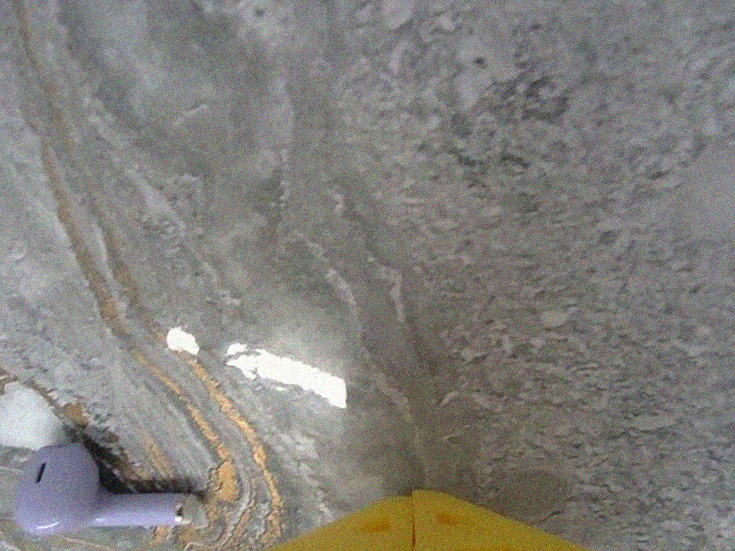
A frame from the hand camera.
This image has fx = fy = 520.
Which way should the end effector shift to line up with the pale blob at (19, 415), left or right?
left

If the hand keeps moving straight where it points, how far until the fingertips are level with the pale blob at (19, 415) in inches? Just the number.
0.6

